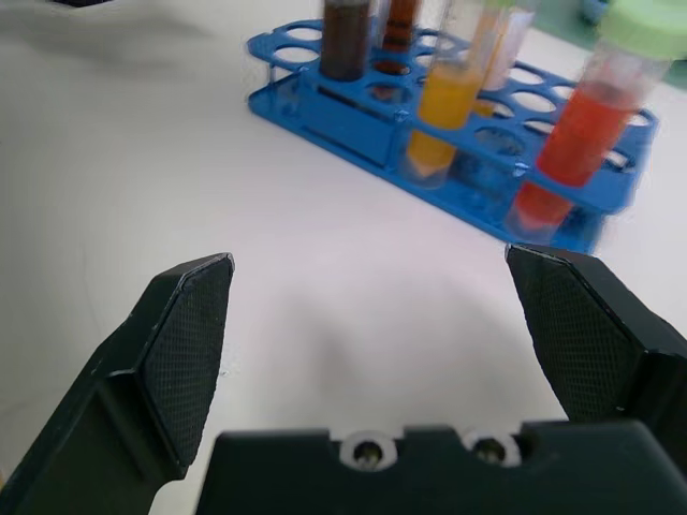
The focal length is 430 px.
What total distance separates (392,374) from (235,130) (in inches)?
7.44

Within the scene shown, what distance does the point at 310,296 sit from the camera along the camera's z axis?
0.652 feet

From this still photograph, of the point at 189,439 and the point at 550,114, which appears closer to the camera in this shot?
the point at 189,439

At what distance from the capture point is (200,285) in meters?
0.08

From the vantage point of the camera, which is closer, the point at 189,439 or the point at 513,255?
the point at 189,439

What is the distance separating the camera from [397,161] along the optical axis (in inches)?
10.13

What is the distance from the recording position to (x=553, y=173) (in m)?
0.21

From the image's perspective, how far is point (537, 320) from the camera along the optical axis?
90 millimetres

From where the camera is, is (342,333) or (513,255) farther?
(342,333)

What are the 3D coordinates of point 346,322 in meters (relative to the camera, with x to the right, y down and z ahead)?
(0.003, 0.030, 0.192)

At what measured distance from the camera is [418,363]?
18.3 cm

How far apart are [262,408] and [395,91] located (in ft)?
0.64

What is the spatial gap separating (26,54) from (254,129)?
18.3 cm

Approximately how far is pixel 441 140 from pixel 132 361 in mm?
206

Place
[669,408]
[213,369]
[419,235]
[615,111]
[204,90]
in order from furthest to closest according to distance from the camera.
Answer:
[204,90], [419,235], [615,111], [213,369], [669,408]

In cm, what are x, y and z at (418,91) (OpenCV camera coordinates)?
(4.8, -9.9, 25.7)

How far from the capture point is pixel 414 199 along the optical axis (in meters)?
0.26

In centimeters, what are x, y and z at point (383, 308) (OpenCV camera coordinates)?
(2.1, 2.5, 19.9)

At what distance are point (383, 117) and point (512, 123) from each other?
7.4 cm

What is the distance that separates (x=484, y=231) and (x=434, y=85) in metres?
0.09

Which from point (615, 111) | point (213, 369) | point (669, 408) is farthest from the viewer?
point (615, 111)

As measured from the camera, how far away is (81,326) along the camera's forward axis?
6.87 inches

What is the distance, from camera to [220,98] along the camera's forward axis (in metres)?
0.30
